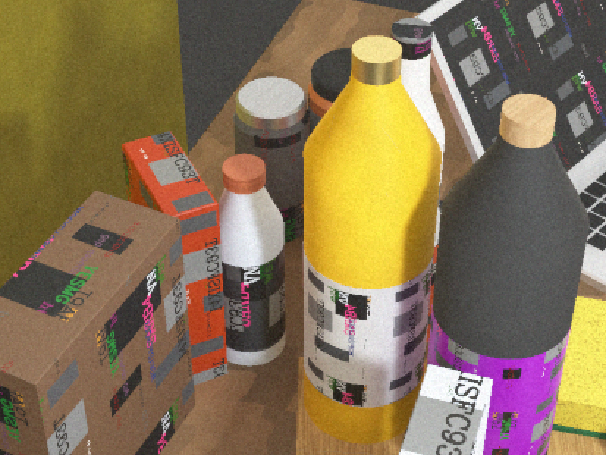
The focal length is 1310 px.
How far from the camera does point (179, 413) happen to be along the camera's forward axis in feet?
3.134

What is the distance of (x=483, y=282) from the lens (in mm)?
768

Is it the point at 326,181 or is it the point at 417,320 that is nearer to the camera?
the point at 326,181

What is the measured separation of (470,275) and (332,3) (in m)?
0.696

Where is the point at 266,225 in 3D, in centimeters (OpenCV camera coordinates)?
(-2.6, -0.2, 93.0)

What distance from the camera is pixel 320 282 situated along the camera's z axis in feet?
2.839

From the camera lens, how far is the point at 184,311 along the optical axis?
90.8cm

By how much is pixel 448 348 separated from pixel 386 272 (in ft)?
0.206

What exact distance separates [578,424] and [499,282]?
0.233 meters

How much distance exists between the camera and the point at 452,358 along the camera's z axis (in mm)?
824

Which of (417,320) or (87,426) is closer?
(87,426)

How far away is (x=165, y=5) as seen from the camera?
1.490 meters

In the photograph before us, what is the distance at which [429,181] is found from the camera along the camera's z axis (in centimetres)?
81.1

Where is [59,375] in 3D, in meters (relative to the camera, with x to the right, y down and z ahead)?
(-0.144, 0.087, 0.770)

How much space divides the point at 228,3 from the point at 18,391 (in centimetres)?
219.2

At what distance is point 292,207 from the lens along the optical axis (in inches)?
42.77
